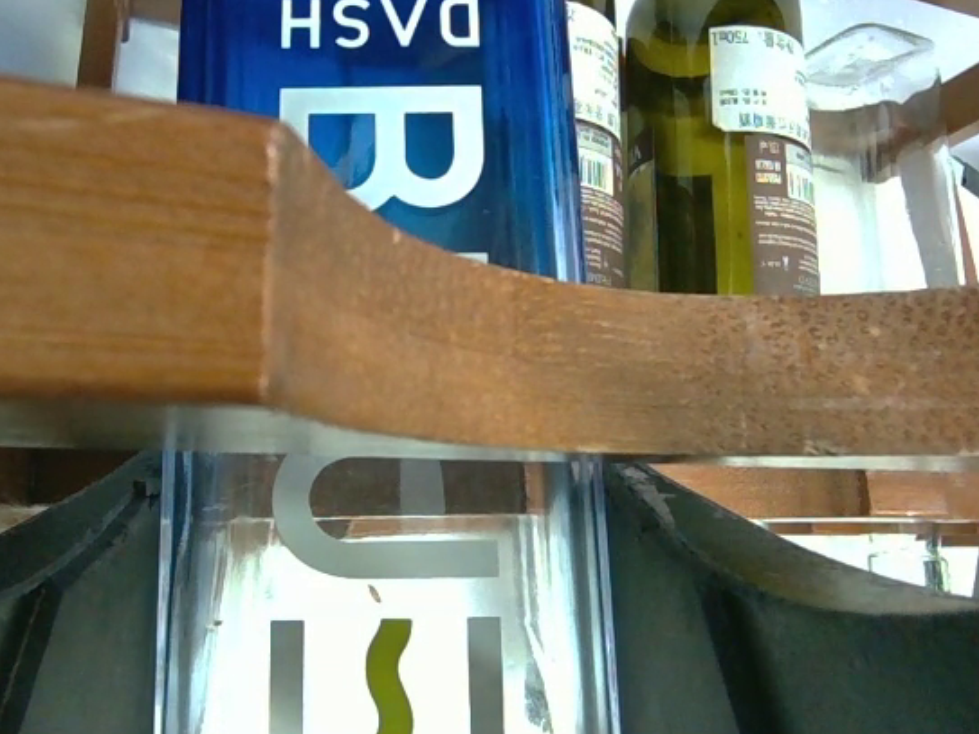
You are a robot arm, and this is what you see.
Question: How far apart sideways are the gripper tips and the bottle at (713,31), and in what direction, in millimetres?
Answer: Right: 130 millimetres

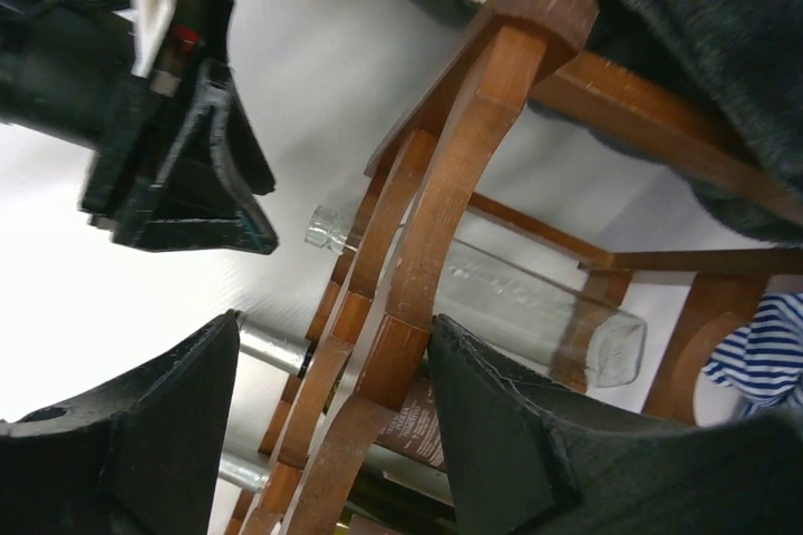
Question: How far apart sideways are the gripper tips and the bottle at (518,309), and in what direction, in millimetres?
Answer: Right: 158 millimetres

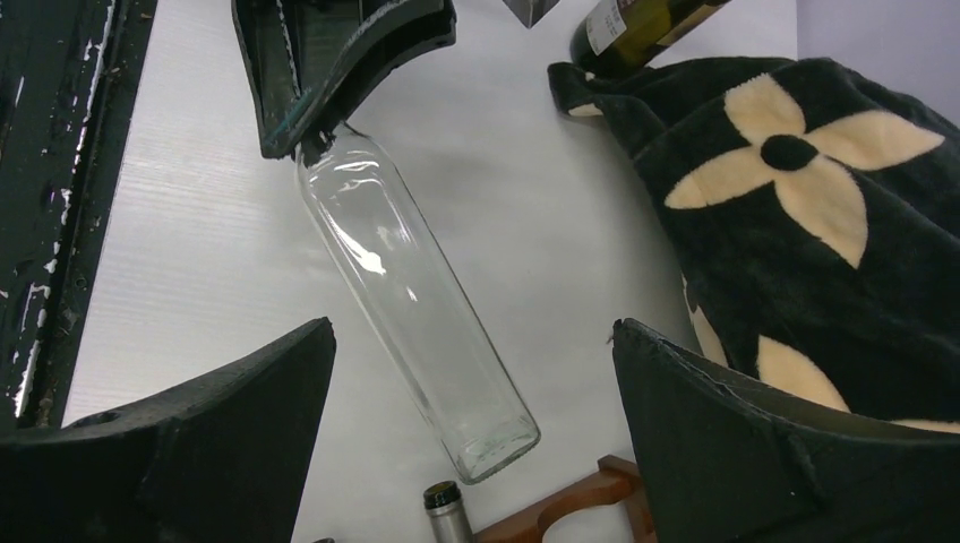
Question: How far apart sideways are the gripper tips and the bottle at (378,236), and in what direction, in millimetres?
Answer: Left: 49 millimetres

